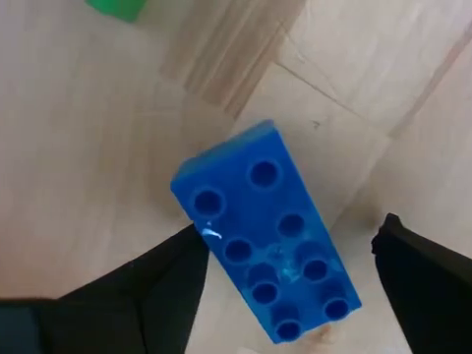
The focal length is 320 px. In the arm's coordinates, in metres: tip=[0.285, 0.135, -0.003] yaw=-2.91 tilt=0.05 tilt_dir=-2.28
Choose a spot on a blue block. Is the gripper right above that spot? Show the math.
Blue block: pixel (238, 187)
Going straight down, the gripper lands at: (289, 233)
Offset right in the image ≈ -0.016 m
Offset up in the image ≈ 0.028 m
Image right, in the arm's axes = (cos(yaw), sin(yaw)) = (cos(-2.91), sin(-2.91)) = (-0.973, -0.230)
Image up, in the arm's axes = (-sin(yaw), cos(yaw)) = (0.230, -0.973)
Move = offset right × image right + offset up × image up = -0.016 × (-0.973, -0.230) + 0.028 × (0.230, -0.973) = (0.022, -0.024) m
New position = tip + move = (0.285, 0.135) + (0.022, -0.024) = (0.307, 0.111) m
Length of the move = √(0.022² + (-0.024)²) = 0.033 m
Lined up (within 0.02 m)? 0.033 ≥ 0.02, so no
